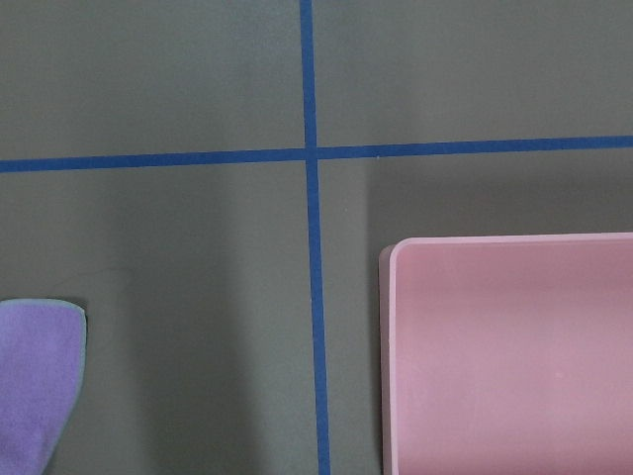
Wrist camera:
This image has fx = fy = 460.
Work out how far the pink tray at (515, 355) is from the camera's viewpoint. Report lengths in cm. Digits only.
39.4
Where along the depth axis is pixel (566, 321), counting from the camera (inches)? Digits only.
15.5
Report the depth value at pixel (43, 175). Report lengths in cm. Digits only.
38.3
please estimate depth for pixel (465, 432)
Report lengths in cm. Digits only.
39.4
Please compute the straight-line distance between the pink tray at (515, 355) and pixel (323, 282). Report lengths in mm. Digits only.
177
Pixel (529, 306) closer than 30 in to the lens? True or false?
true
